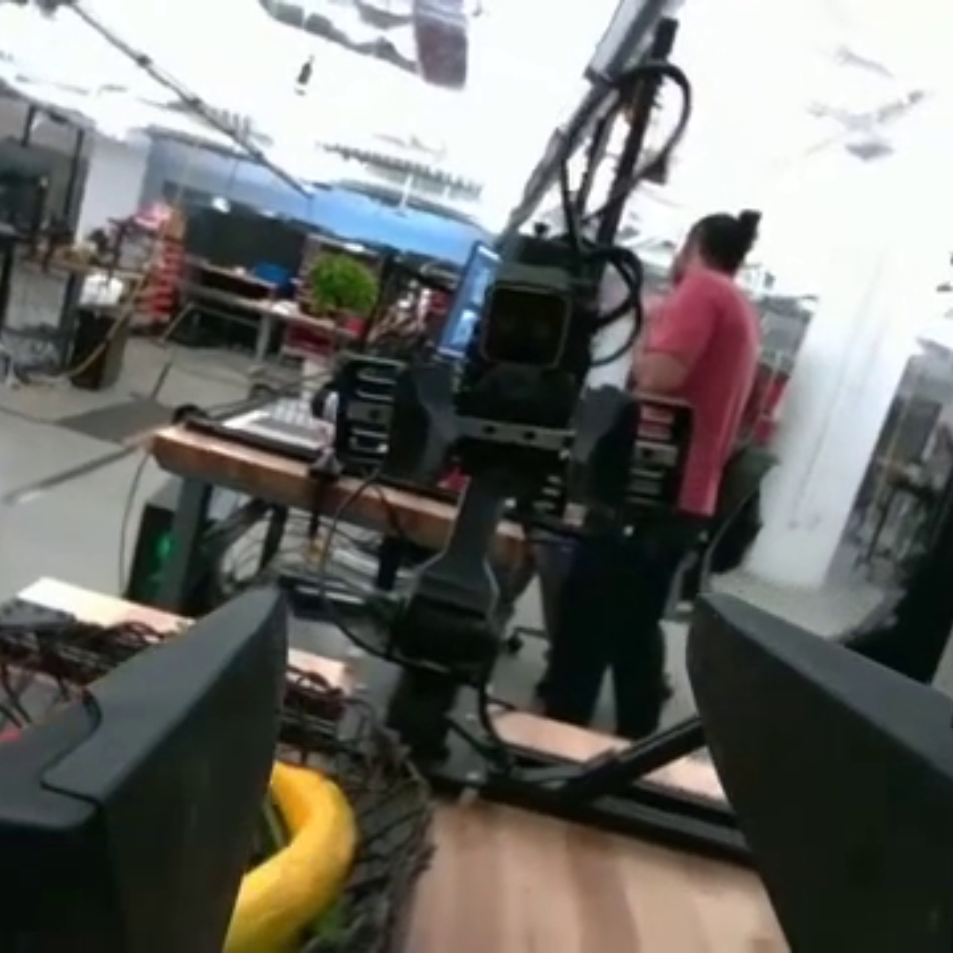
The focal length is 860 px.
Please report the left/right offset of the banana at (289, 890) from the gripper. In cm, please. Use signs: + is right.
-7.8
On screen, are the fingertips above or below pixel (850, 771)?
above
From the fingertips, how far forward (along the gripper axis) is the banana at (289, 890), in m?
0.228
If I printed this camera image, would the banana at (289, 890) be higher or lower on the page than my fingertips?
lower
